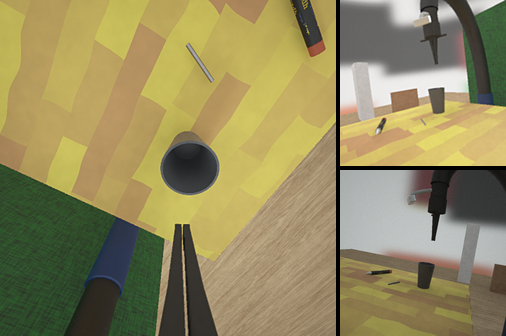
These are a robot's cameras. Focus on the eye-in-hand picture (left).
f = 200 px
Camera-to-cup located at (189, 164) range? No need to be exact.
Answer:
34 centimeters or so.
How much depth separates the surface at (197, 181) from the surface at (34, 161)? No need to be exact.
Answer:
Around 9 centimeters deeper.
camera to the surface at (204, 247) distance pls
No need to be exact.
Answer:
About 44 centimeters from the camera.
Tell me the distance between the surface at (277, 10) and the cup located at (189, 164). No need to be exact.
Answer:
I'd say 25 centimeters.
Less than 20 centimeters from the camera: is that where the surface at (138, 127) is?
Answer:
no
